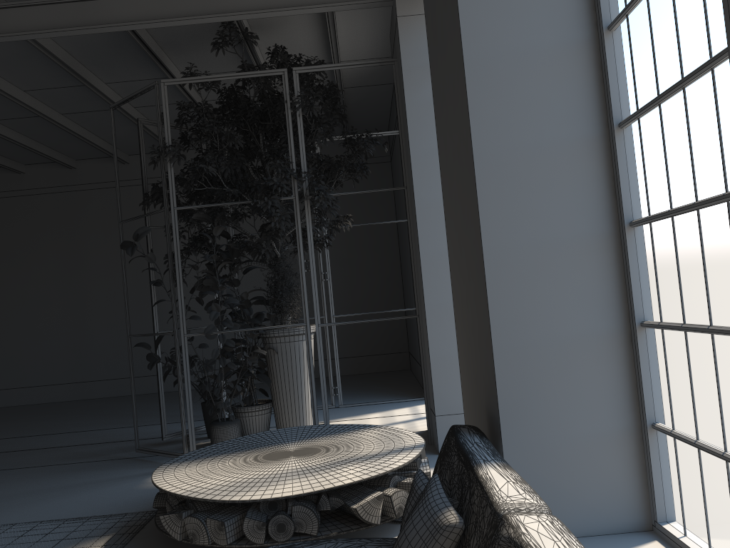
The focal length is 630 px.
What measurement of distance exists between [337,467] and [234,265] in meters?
3.57

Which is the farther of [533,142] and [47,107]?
[47,107]

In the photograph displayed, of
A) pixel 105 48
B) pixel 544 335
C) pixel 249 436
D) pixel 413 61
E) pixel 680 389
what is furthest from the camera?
pixel 105 48

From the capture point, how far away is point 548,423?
2413 millimetres

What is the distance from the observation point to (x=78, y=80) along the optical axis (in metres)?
7.40

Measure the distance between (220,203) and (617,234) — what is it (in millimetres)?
3875

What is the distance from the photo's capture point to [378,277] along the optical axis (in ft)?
37.4

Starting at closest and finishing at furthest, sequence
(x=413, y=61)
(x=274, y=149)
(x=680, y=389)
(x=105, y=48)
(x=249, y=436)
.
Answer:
(x=680, y=389) → (x=249, y=436) → (x=413, y=61) → (x=274, y=149) → (x=105, y=48)

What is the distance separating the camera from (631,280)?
2.38 metres

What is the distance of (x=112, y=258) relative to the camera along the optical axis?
11.4 m

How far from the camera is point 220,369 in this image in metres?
6.24

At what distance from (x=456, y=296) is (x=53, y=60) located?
574 centimetres

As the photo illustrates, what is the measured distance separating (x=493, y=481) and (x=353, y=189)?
389 inches

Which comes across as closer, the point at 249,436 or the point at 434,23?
the point at 434,23

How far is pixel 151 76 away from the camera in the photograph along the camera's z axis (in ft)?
25.9

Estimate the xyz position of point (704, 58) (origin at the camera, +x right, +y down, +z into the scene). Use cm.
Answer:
(98, -62, 182)

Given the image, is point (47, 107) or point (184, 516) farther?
point (47, 107)

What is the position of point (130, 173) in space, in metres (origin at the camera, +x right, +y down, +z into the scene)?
(-4.27, -1.83, 11.49)

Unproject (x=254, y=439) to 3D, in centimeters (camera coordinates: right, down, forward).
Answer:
(-79, 119, 456)

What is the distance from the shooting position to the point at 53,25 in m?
5.50

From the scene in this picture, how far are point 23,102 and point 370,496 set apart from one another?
716 centimetres

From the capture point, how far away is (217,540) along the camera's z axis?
3.18m

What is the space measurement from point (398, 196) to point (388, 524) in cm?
713
